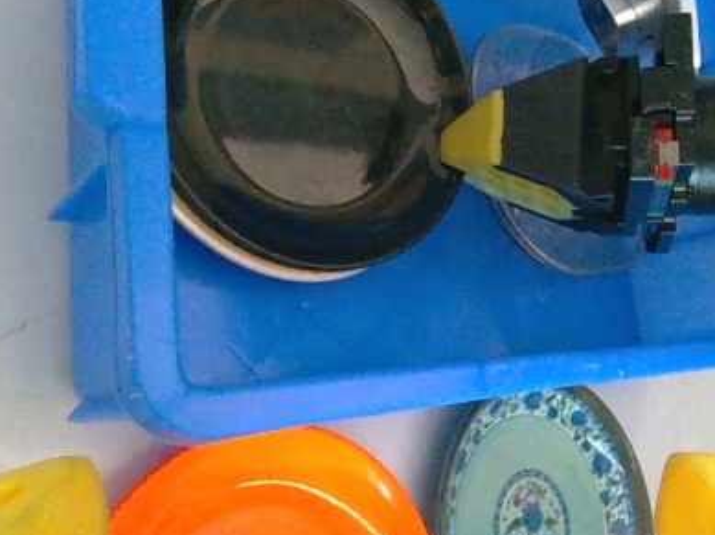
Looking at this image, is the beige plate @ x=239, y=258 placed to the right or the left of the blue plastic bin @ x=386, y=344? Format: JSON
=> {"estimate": "left"}
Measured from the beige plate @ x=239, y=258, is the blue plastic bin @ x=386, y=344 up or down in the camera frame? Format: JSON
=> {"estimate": "down"}
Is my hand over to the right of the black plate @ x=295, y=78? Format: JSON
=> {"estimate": true}
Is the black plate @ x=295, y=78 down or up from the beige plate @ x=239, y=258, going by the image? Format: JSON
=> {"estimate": "up"}
